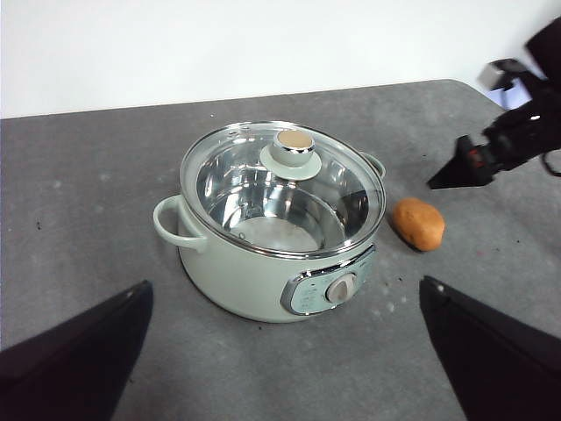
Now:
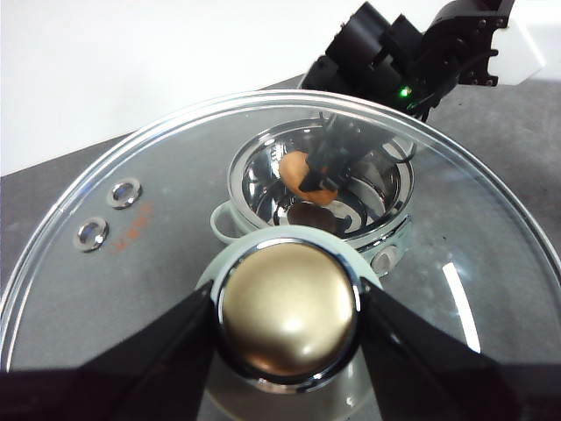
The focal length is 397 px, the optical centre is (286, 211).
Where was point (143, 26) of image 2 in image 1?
out of view
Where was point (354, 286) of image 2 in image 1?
moved
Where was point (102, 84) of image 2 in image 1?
[57, 46]
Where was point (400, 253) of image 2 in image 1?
[358, 285]
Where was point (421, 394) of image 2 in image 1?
on the gripper
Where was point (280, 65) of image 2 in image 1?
[255, 77]
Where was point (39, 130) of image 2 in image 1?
out of view
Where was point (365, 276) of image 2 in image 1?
moved
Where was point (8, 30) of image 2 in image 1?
out of view
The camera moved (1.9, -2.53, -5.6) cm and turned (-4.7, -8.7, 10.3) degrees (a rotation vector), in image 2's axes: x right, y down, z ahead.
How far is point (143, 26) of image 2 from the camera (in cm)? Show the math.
In image 1: out of view, so can't triangulate
Depth by eye ≈ 70.3 cm
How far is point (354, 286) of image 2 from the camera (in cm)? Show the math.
In image 1: it moved, so can't triangulate
Depth by eye ≈ 11.6 cm
